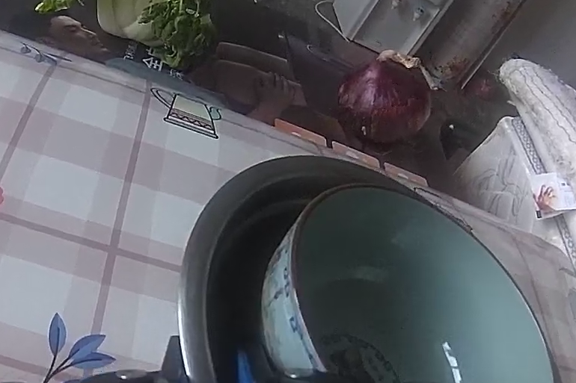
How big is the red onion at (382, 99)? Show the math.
Physical span ≈ 8.2 cm
Opposite edges: (365, 67), (404, 139)
Apparent span = √((404 - 365)² + (139 - 67)²) = 82 px
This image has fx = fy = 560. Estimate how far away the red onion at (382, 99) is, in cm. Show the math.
Depth = focal length · physical span / apparent span = 560 · 8.2 / 82 = 56.0 cm
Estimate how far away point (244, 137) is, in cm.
41.1
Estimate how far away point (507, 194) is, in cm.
69.8
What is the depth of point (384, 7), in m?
1.687
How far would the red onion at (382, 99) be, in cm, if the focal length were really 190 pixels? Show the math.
Depth = focal length · physical span / apparent span = 190 · 8.2 / 82 = 19.0 cm
